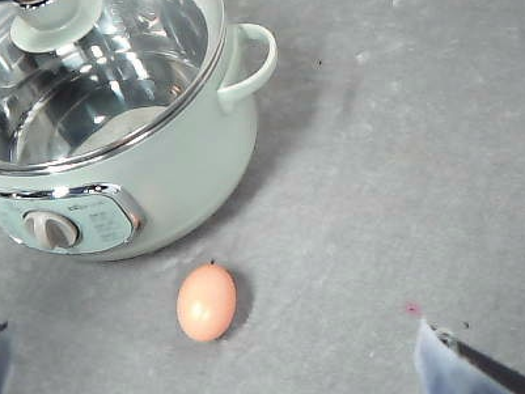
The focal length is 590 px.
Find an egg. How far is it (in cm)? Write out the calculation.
Location: (207, 299)
Edges: (206, 265), (206, 340)
Size in pixels = 340 - 265 = 75 px
Actual size ≈ 5.5 cm
Distance from the camera = focal length × actual size / size in pixels = 590 × 5.5 / 75 = 43.3 cm
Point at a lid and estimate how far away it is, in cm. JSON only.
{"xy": [50, 83], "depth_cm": 51.2}
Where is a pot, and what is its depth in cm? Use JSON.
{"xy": [90, 105], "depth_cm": 53.4}
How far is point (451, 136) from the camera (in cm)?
48.7
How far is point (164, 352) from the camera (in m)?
0.442
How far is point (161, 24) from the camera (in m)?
0.480
